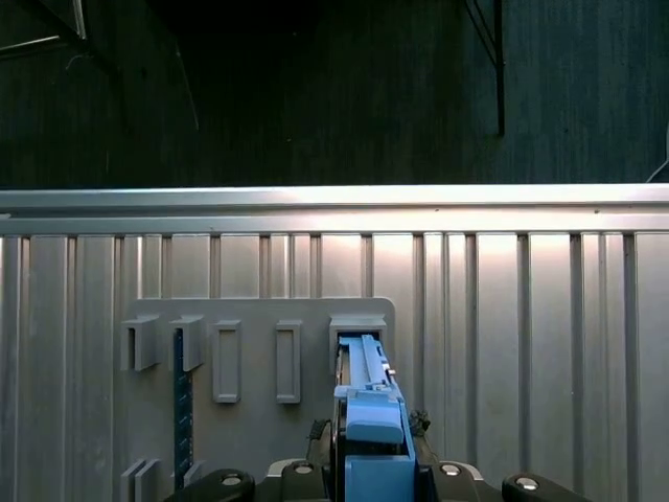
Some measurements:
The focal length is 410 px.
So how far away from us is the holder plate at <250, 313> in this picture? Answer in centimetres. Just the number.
30.6

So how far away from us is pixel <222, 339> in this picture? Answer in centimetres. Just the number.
30.2

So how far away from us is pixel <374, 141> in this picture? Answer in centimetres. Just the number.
109.0

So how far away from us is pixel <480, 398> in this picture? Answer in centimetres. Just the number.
30.9

